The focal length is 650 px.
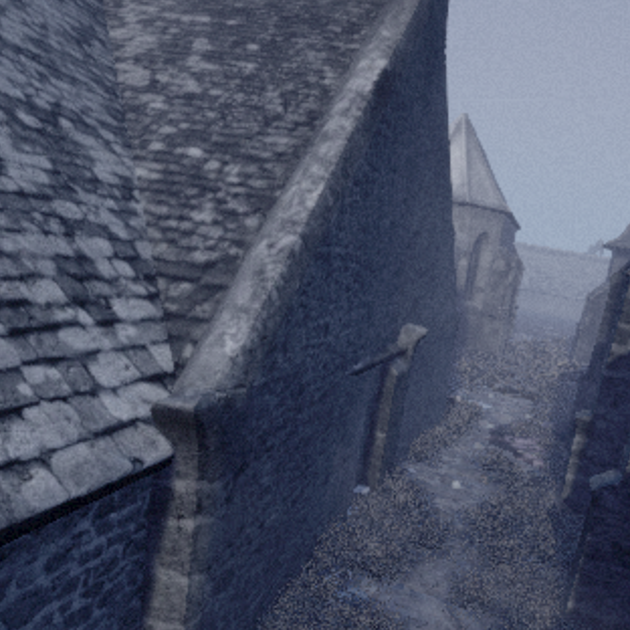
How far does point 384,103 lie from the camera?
8751 millimetres

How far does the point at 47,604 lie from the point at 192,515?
1.21 m

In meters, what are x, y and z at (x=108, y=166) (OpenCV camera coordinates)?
(-2.13, -1.53, 7.69)

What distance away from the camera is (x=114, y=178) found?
7.61 metres

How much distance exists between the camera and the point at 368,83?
856cm

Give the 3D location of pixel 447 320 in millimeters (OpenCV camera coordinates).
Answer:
(3466, 175, 16336)

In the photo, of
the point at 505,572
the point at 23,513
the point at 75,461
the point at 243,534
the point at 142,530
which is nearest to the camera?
the point at 23,513

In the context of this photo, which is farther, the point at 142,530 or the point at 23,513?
the point at 142,530

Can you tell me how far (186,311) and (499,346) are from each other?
94.1 ft

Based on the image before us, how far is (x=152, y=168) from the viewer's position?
8.17 meters

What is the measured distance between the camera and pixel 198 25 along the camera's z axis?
10489mm

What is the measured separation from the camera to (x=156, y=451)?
5.05 metres

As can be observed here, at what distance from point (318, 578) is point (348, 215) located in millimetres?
4578

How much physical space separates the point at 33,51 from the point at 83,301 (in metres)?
3.83

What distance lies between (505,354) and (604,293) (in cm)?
827

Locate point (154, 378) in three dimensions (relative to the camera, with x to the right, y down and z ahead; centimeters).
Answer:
(-130, 57, 572)

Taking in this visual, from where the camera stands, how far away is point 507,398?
23478 mm

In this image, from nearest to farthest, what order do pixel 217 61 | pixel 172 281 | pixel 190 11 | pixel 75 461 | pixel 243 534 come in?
pixel 75 461, pixel 243 534, pixel 172 281, pixel 217 61, pixel 190 11

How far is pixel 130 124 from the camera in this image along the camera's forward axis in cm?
886

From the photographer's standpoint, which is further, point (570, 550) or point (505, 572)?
point (570, 550)

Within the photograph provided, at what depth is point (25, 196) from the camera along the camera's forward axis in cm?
607

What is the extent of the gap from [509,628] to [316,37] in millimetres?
8602
